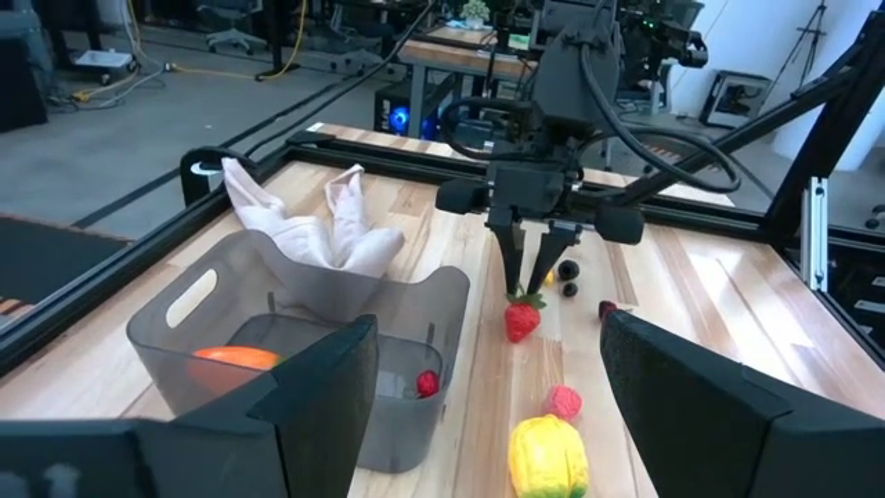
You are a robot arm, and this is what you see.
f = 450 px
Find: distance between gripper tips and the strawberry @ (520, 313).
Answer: roughly 12.2 inches
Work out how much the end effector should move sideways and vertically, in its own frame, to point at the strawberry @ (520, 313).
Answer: Shift 2.2 inches right and 5.4 inches down.
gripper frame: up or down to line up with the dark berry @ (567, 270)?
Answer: Go down.
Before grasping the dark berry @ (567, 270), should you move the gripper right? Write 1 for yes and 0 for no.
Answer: 1
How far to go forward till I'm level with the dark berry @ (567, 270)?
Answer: 14.5 inches ahead.
